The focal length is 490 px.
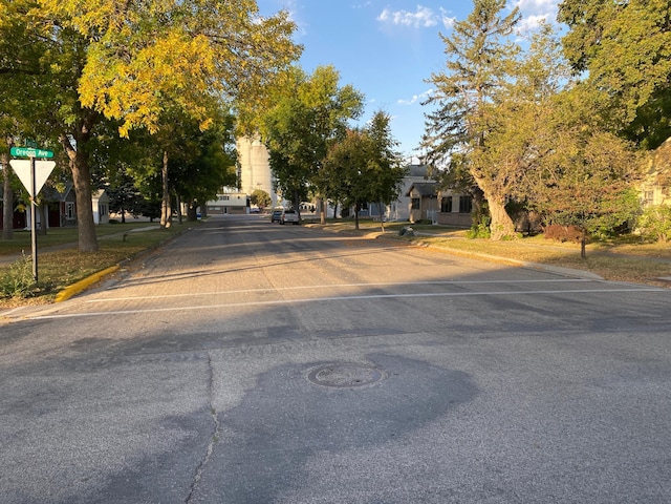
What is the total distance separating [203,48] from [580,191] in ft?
40.0

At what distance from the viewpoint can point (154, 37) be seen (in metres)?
11.4

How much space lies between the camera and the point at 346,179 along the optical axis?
35250 millimetres

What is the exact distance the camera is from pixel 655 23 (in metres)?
21.7

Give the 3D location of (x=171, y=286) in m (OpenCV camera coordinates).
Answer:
(-3.85, 0.80, 11.58)

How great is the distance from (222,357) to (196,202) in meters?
59.5

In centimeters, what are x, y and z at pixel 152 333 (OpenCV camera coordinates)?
(-262, 116, 707)

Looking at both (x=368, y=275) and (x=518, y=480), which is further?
(x=368, y=275)

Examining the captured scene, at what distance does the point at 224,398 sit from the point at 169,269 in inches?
432

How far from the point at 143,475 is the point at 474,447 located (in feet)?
7.60

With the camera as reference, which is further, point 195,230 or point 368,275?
point 195,230

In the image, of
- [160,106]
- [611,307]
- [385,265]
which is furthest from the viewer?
[385,265]

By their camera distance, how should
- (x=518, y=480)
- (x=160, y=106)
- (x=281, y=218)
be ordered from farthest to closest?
1. (x=281, y=218)
2. (x=160, y=106)
3. (x=518, y=480)

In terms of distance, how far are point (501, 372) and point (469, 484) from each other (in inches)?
91.1

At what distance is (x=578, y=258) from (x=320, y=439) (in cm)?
1488

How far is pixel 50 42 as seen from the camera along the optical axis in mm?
14133

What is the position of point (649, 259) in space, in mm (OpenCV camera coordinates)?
(9940, 249, 15625)

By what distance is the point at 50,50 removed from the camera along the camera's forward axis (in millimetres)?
13906

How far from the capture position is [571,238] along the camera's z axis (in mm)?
22578

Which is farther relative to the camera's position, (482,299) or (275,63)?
(275,63)

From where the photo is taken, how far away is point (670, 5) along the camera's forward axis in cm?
2152

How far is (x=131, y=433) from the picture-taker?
154 inches

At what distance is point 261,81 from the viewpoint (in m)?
13.7
